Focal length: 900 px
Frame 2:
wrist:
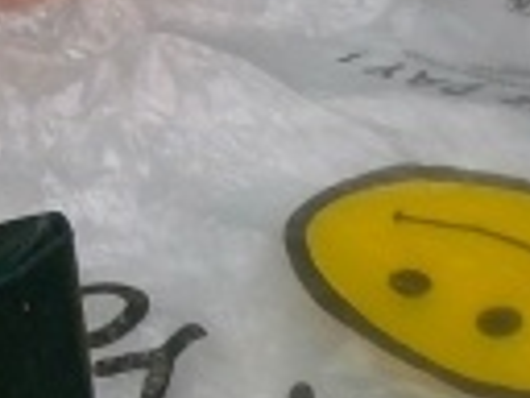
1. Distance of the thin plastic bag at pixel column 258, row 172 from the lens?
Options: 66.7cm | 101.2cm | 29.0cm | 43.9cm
29.0cm
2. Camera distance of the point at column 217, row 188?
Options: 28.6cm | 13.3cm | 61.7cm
28.6cm
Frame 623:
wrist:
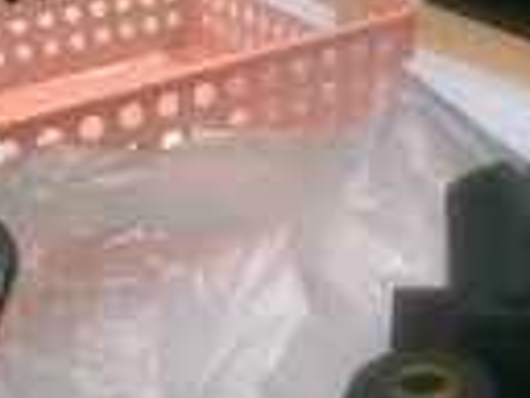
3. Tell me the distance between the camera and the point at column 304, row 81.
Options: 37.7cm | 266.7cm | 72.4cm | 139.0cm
37.7cm
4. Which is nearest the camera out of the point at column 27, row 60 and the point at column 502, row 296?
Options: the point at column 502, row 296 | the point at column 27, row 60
the point at column 502, row 296
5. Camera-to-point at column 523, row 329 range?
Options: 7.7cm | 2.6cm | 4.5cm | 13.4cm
7.7cm
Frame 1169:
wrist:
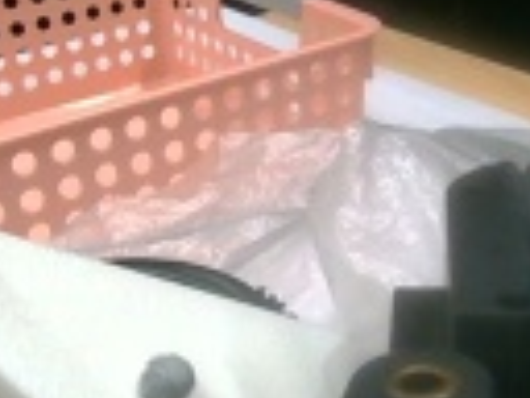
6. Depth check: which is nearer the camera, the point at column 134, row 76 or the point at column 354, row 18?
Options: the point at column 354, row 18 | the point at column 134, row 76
the point at column 354, row 18
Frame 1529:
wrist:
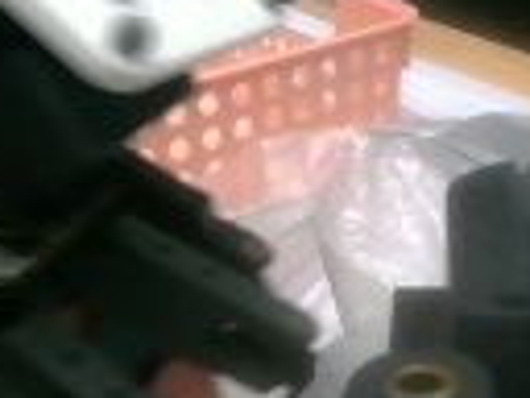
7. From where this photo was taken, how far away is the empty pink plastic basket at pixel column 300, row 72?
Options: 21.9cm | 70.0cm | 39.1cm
39.1cm
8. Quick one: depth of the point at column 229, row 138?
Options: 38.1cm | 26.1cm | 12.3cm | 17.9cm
38.1cm
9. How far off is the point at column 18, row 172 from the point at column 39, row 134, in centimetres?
0.8cm
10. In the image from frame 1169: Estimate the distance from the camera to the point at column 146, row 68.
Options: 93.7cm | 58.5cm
58.5cm
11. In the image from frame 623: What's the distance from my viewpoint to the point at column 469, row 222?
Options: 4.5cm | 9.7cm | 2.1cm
9.7cm
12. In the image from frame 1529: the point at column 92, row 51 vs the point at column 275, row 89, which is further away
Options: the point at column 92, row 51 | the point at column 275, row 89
the point at column 275, row 89
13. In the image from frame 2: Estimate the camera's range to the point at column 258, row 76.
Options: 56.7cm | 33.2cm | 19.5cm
33.2cm
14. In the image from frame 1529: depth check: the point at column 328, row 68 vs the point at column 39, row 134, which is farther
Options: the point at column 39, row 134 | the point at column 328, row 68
the point at column 328, row 68
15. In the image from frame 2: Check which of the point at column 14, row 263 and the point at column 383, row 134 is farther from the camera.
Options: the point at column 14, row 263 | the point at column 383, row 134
the point at column 383, row 134
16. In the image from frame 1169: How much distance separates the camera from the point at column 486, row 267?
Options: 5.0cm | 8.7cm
8.7cm
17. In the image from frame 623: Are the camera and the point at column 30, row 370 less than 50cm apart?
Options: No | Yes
Yes
